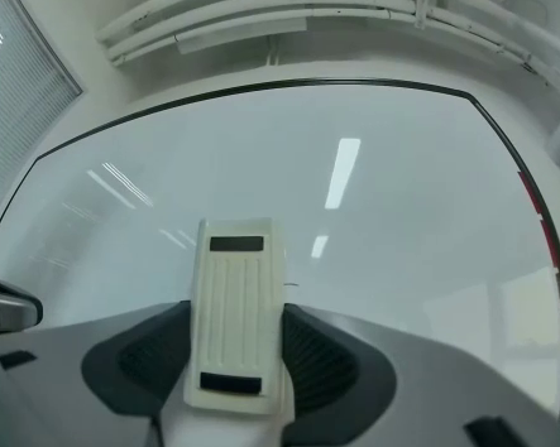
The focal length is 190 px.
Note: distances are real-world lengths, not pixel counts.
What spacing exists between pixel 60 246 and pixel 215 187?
0.249 meters

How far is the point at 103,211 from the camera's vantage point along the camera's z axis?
179 mm

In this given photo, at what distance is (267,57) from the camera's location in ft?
3.305

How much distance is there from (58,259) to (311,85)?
0.443 m

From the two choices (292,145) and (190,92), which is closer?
(292,145)

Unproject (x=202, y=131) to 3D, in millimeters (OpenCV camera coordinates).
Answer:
(-99, -123, 223)

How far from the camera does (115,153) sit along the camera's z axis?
0.754 feet

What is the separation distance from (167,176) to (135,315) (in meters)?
0.154

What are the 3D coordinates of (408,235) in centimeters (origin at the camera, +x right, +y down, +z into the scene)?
(10.6, 1.1, 14.9)

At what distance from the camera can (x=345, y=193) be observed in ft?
0.553

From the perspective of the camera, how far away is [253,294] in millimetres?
99

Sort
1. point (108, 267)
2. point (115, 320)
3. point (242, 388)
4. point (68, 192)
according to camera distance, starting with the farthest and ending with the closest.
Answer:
point (68, 192)
point (108, 267)
point (115, 320)
point (242, 388)

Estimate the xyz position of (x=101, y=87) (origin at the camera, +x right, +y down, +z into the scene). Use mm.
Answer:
(-1144, -926, 740)

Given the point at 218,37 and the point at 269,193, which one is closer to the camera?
the point at 269,193

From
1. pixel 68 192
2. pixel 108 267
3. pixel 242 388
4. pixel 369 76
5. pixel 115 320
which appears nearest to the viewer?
pixel 242 388

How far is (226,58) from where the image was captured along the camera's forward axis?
1109mm

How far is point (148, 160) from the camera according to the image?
21.0 cm

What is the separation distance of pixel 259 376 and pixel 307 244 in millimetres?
96

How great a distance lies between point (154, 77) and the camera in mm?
1171

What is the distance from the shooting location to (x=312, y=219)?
0.160 metres

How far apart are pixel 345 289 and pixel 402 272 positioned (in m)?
0.047

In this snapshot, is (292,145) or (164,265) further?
(292,145)

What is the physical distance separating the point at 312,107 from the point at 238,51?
1.501 m
